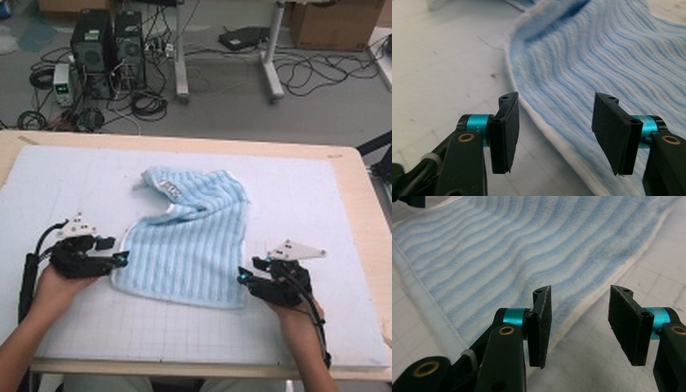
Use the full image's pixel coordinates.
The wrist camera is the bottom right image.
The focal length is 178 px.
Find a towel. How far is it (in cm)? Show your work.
Position in the image: (512, 248)
Opposite edges: (408, 286), (645, 249)
Size in pixels = sqrt((645 - 408)^2 + (286 - 249)^2) = 240 px
Physical size ≈ 22.7 cm
Depth = focal length * physical size / size in pixels = 178 * 22.7 / 240 = 16.8 cm
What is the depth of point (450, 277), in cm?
16.8
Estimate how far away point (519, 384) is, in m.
0.047
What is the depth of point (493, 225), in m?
0.209
